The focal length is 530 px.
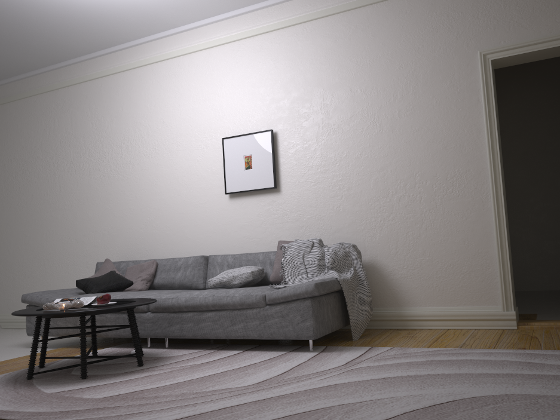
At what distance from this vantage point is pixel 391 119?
15.2 ft

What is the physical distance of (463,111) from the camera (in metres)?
4.36

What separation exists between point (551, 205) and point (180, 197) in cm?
490

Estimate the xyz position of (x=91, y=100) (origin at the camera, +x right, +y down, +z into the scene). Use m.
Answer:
(-2.23, -1.29, 6.37)

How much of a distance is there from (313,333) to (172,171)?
2819mm

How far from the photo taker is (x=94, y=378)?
11.0 ft

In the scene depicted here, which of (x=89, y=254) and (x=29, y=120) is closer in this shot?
(x=89, y=254)

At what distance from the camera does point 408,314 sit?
446 centimetres

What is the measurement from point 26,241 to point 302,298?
4530 mm

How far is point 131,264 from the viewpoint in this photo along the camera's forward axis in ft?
18.2

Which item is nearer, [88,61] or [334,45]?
[334,45]

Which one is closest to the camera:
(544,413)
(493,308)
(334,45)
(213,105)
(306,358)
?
(544,413)

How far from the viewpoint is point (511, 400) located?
88.9 inches

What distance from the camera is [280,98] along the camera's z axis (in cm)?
518

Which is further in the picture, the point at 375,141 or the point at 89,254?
the point at 89,254

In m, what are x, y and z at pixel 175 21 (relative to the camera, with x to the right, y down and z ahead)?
(-1.09, -1.97, 5.61)

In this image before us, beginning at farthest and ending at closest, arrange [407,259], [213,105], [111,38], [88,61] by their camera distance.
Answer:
[88,61] → [111,38] → [213,105] → [407,259]

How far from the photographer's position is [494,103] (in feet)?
13.9

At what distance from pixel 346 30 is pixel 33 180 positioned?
4356 mm

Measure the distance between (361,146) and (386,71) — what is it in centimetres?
70

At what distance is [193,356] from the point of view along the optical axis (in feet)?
12.7

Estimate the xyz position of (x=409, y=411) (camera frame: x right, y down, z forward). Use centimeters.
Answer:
(55, 86, 222)

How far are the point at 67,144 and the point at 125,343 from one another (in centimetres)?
293
